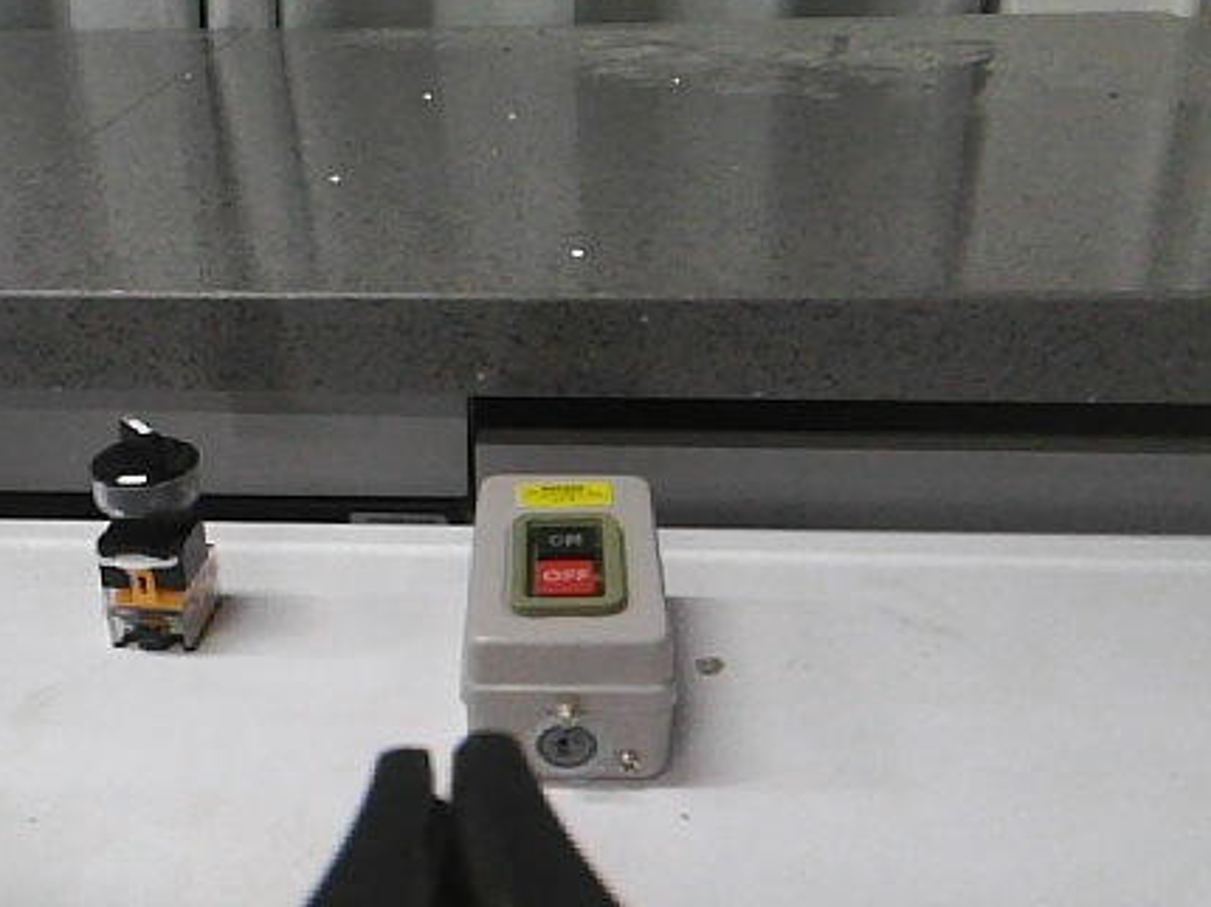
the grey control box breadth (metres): 0.055
